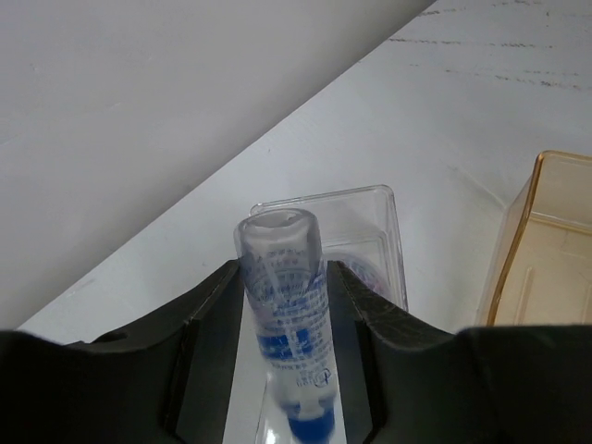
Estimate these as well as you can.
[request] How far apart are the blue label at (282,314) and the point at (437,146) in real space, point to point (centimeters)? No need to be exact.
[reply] 19 centimeters
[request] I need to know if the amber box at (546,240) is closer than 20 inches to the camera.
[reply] yes
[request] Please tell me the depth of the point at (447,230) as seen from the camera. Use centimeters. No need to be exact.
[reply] 24 centimeters
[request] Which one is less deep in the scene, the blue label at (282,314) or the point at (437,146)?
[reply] the blue label at (282,314)
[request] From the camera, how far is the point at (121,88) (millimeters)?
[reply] 225 millimeters
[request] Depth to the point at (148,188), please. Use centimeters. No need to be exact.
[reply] 29 centimeters
